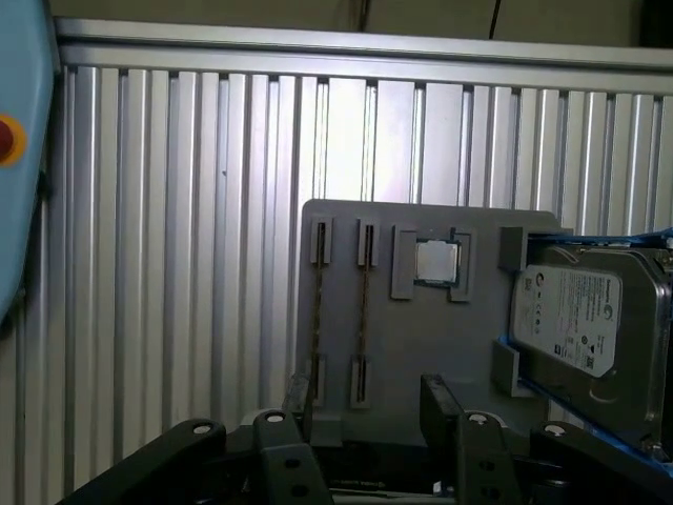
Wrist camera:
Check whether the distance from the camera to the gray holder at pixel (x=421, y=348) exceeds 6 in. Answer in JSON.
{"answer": true}

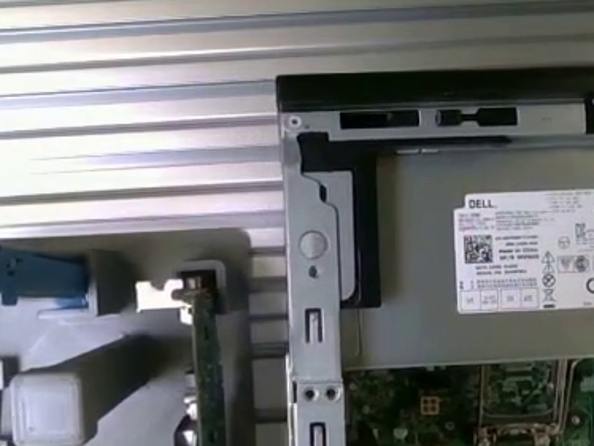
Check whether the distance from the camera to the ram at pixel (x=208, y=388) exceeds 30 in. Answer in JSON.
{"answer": false}

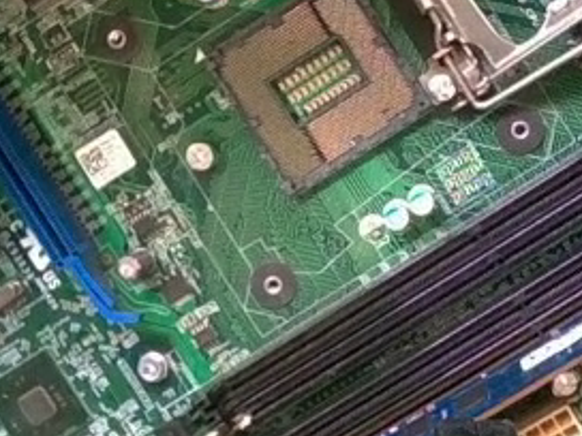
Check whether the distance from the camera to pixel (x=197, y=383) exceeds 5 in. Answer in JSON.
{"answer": true}

